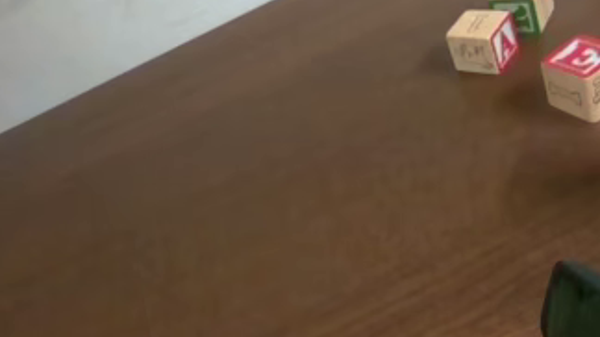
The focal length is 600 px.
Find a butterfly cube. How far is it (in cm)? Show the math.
Position in the image: (587, 65)
Opposite edges: (586, 36), (586, 119)
Size in the image = 119 - 36 = 83 px
Physical size ≈ 4.5 cm
Depth = focal length * physical size / size in the image = 600 * 4.5 / 83 = 32.5 cm
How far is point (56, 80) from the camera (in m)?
0.634
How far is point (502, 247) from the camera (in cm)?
28.1
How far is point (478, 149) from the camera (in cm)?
33.6
